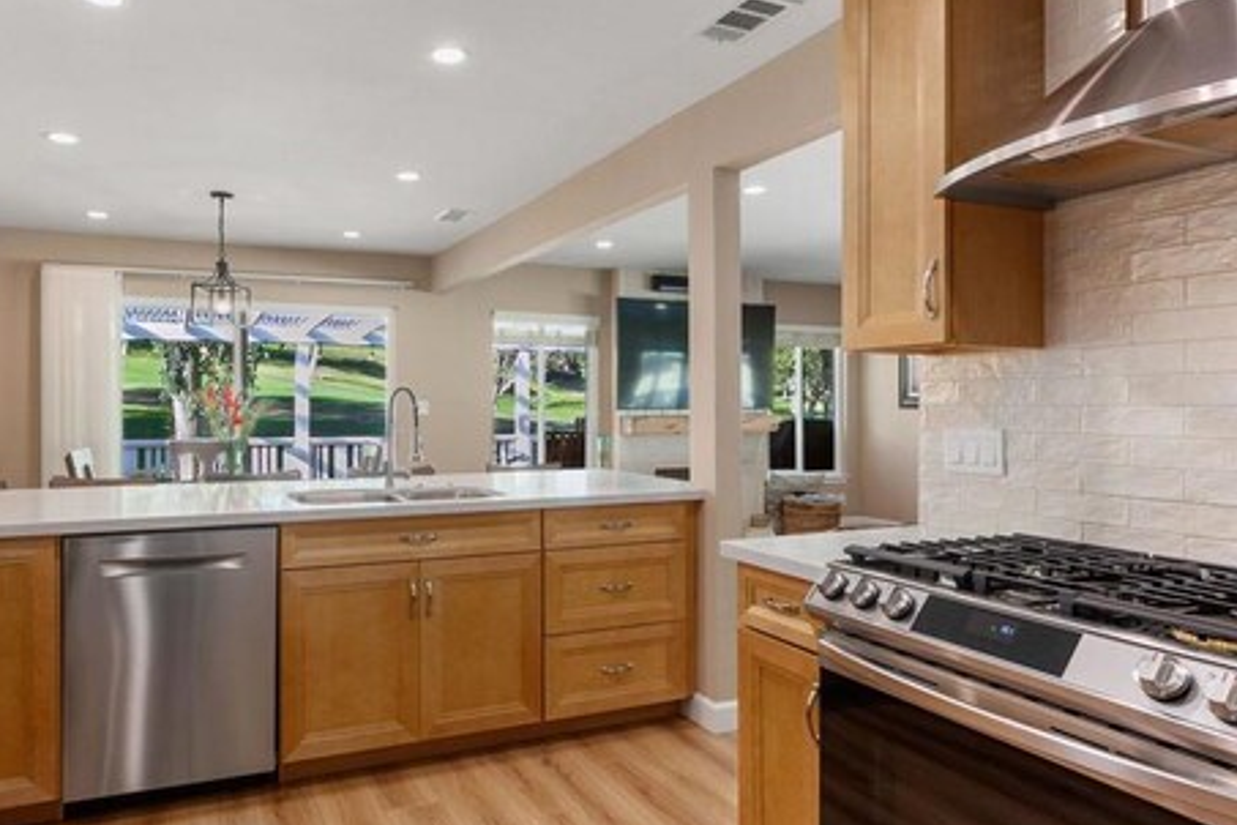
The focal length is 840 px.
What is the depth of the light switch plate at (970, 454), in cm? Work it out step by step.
Edges: (942, 451), (1006, 451)
Real size ≈ 16.5 cm
Apparent size = 1006 - 942 = 64 px
Depth = focal length · real size / apparent size = 840 · 16.5 / 64 = 216.6 cm
